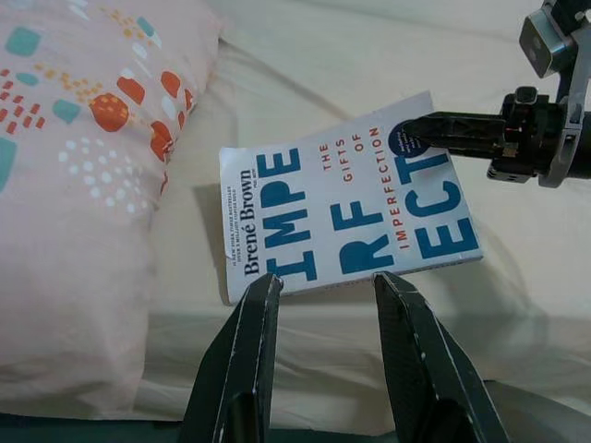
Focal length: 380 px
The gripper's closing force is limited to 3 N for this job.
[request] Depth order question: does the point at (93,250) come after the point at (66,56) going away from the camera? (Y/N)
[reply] N
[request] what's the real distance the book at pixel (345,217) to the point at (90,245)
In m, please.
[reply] 0.186
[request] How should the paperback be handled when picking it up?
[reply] Grip it gently without bending the pages.
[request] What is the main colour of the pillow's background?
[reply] Pale pink.
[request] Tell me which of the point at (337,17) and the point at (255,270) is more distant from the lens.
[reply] point at (337,17)
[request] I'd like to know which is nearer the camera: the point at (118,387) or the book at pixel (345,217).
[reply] point at (118,387)
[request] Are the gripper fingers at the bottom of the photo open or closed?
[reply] The gripper at the bottom is open.
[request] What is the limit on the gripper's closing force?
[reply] 3 N.
